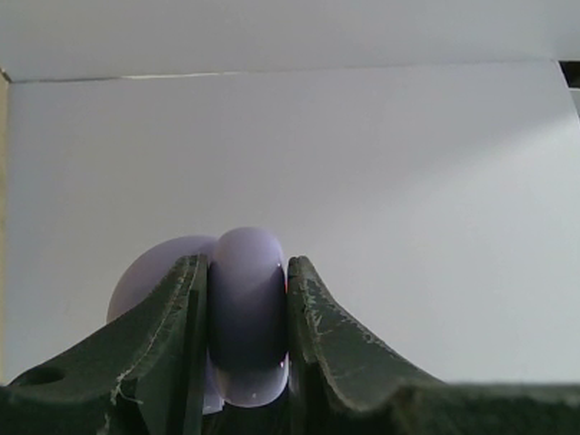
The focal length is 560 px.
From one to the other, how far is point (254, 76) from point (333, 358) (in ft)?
2.71

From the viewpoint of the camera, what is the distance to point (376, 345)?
90mm

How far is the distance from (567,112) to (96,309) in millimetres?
830

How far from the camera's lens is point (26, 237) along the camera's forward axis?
731 millimetres

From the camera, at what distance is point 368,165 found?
865 millimetres

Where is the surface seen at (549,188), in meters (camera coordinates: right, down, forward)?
(0.424, -0.048, 0.919)

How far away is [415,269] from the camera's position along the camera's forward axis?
0.83 meters

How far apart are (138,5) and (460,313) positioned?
614mm

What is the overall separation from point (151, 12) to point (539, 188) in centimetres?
66.0

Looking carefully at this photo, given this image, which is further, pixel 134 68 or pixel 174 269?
pixel 134 68

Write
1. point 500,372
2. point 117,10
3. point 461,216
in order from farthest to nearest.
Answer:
point 461,216 > point 500,372 > point 117,10

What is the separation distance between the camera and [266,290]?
0.14m

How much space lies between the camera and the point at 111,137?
79.8 centimetres

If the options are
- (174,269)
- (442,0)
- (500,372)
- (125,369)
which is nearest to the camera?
(125,369)

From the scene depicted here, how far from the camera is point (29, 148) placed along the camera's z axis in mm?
768

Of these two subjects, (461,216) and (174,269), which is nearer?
(174,269)

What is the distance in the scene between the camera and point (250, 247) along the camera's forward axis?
0.14 m

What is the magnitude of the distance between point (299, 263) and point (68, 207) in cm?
69.1

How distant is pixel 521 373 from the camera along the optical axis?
823 mm

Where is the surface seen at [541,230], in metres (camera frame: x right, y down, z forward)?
(0.399, 0.020, 0.895)

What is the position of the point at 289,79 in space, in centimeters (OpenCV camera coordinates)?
(-0.1, -22.1, 88.2)

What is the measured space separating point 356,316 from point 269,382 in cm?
67.1

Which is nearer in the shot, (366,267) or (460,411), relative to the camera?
(460,411)
